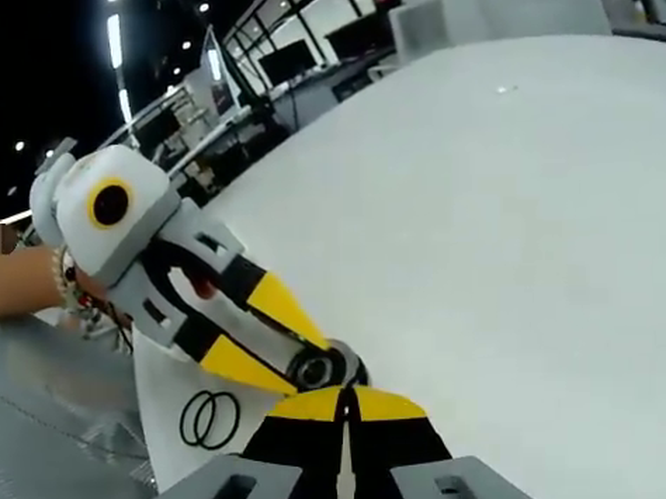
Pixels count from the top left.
What's the depth to pixel (422, 345) (centimeters)? Tell me briefly. About 14.1 cm.
quick q: pixel (426, 135) under 20 cm from the cam? Write 1 for yes and 0 for no. 0
Is pixel (342, 20) more distant from the camera than 150 cm? Write 1 for yes and 0 for no. 1
What distance is pixel (247, 111) from the camera at (centimeters)? Tell me briefly. 62.0 cm from the camera.
For pixel (117, 394) and pixel (229, 279), whose distance to the camera is larger? Tell me briefly. Farther: pixel (117, 394)
How far is pixel (422, 345) from pixel (426, 135) (centimeters)? Tell me briefly. Estimated: 26.7 cm.
does the camera sit more than 30 cm from pixel (271, 284)
Write 1 for yes and 0 for no. 0
